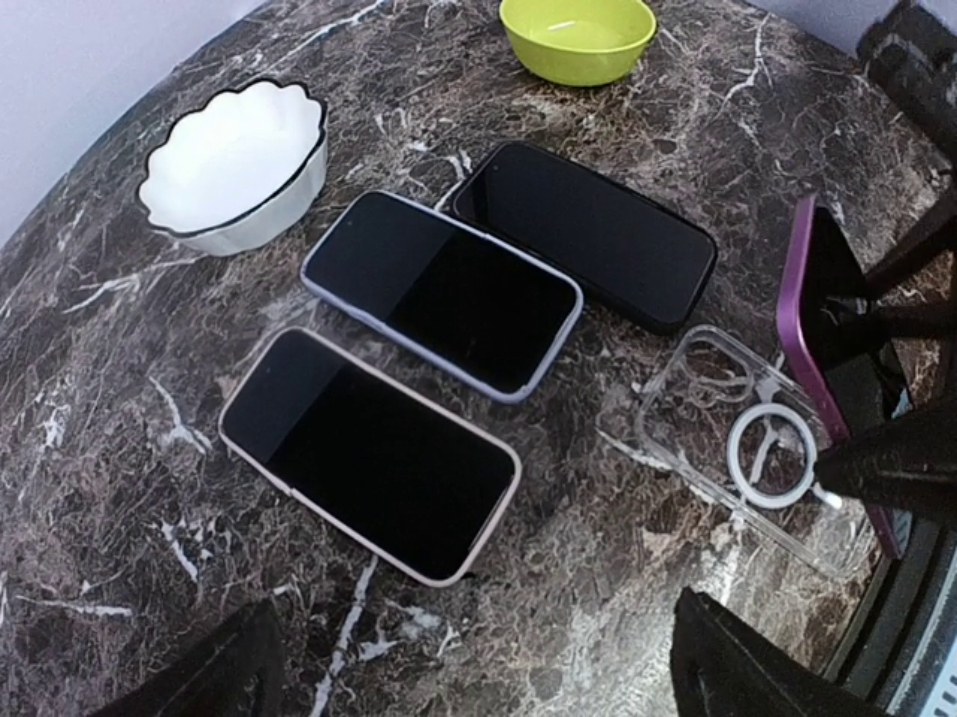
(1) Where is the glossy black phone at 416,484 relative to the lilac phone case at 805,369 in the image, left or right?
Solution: Left.
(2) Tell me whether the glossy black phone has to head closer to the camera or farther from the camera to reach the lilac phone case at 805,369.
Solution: Closer.
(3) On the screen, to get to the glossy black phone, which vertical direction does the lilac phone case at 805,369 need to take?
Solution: Down.
